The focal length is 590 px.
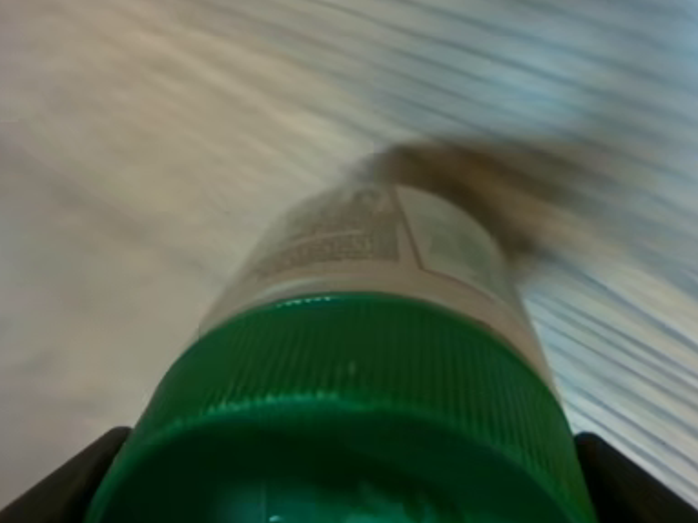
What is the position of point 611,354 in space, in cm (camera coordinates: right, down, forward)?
(7.3, 2.6, 16.3)

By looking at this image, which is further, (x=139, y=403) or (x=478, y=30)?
(x=139, y=403)

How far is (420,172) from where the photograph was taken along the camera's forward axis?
167mm

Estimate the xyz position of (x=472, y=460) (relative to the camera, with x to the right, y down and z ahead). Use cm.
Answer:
(1.3, 2.1, 6.3)

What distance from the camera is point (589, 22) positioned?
13.8 centimetres

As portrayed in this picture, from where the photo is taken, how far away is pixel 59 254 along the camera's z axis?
0.781 feet

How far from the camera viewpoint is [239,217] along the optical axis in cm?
19.8

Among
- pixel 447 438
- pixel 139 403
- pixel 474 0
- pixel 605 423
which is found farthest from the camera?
pixel 139 403

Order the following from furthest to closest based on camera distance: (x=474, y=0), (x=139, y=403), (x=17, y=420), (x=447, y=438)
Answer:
(x=17, y=420) → (x=139, y=403) → (x=474, y=0) → (x=447, y=438)

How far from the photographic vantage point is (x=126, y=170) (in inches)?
8.28

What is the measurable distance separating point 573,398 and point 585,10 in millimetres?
106

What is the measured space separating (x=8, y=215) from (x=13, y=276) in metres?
0.027

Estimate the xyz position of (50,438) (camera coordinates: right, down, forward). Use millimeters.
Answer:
(-139, 82, 281)

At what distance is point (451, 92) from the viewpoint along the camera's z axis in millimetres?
157

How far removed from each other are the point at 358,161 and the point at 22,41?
0.132m

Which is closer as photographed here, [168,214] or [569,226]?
[569,226]

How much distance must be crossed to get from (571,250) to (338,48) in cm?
8.5

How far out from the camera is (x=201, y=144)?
0.194m

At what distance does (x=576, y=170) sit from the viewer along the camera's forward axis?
15.0 cm

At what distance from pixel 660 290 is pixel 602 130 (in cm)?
4.5

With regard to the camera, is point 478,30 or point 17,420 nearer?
point 478,30

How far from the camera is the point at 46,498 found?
7.0 cm

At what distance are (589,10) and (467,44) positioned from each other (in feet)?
0.099
